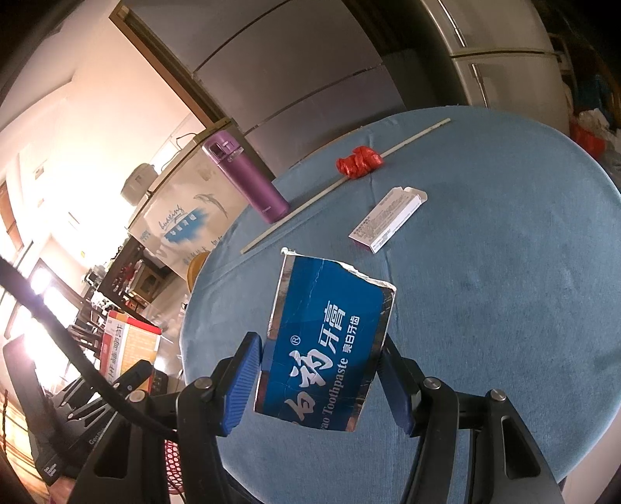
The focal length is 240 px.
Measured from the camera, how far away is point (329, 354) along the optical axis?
100 millimetres

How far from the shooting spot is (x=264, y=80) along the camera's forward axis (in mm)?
570

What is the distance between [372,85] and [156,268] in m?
3.469

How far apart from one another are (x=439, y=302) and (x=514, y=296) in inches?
3.06

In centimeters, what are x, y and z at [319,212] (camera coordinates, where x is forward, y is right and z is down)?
(41.9, 1.2, -10.9)

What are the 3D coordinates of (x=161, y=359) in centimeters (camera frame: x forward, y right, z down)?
(167.1, -131.8, 75.9)

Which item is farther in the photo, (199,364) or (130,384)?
(199,364)

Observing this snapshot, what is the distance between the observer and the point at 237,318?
358 millimetres

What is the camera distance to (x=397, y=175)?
366 millimetres

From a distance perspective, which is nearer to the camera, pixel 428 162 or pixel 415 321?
pixel 415 321

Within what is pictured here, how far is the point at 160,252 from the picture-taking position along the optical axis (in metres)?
1.489

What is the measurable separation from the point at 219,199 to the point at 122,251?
62.69 inches

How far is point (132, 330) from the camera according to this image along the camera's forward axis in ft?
0.561

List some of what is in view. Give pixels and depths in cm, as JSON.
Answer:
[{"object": "torn toothpaste box", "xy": [326, 345], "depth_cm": 10.0}]

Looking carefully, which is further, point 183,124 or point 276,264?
point 183,124

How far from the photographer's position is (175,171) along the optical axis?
3.132 feet

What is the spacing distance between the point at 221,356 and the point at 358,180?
0.385m

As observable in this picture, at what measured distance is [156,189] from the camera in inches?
41.22
